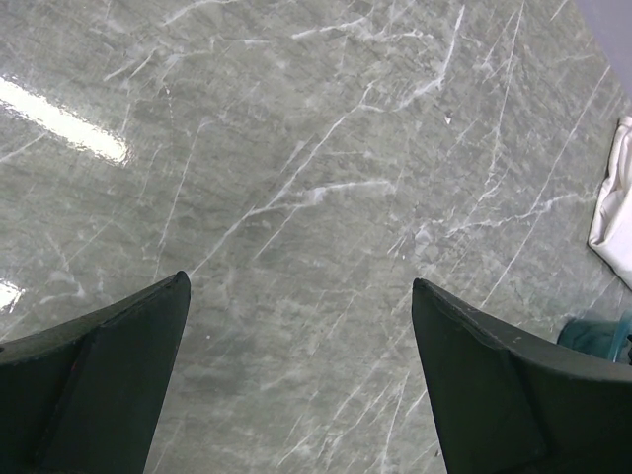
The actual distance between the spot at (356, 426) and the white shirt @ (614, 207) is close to 529 millimeters.
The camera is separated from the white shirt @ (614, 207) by 593 millimeters.
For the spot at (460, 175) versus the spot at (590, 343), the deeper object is the spot at (590, 343).
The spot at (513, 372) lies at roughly 74 millimeters from the camera.
